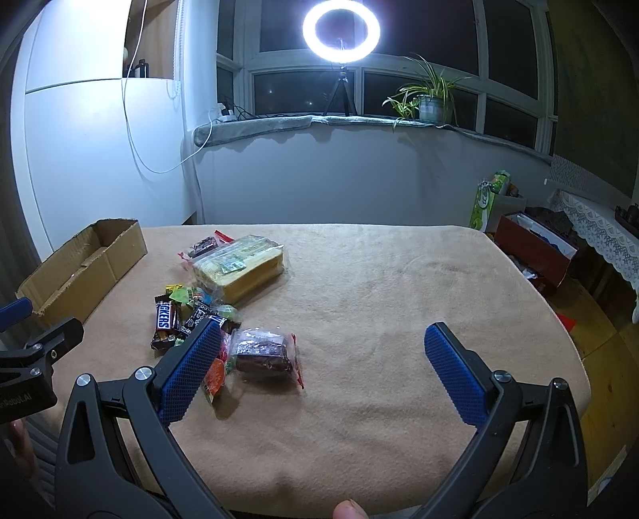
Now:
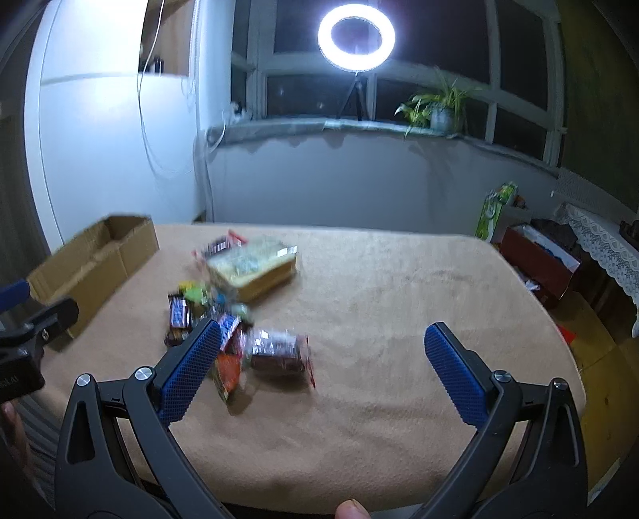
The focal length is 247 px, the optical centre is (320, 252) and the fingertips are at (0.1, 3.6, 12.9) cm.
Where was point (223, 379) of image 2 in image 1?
[207, 382]
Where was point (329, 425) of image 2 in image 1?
[320, 428]
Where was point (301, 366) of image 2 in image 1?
[288, 367]
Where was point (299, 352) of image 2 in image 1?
[286, 352]
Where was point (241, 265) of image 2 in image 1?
[227, 264]
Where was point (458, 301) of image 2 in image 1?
[453, 292]
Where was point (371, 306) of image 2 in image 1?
[361, 301]
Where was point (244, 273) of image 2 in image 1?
[229, 272]
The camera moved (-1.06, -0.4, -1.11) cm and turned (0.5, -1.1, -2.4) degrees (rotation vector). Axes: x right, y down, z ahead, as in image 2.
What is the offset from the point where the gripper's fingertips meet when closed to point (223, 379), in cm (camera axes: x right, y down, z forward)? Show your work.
Match in image 1: (207, 382)
Lens distortion: too large to triangulate
Depth by eye ≈ 17.1 cm
Right of the camera ≈ -7.9 cm
Down from the camera ≈ 10.4 cm
From the fingertips = (right, down, depth) − fingertips = (-7.9, 10.4, 17.1) − (0.1, 3.6, 12.9) = (-8.0, 6.8, 4.2) cm
Between the fingers? no
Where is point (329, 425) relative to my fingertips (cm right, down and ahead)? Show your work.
Match in image 1: (320, 428)
Lens distortion: too large to triangulate
Depth by eye ≈ 16.4 cm
Right of the camera ≈ 0.8 cm
Down from the camera ≈ 14.1 cm
From the fingertips = (right, down, depth) − fingertips = (0.8, 14.1, 16.4) − (0.1, 3.6, 12.9) = (0.7, 10.5, 3.5) cm
Between the fingers? no
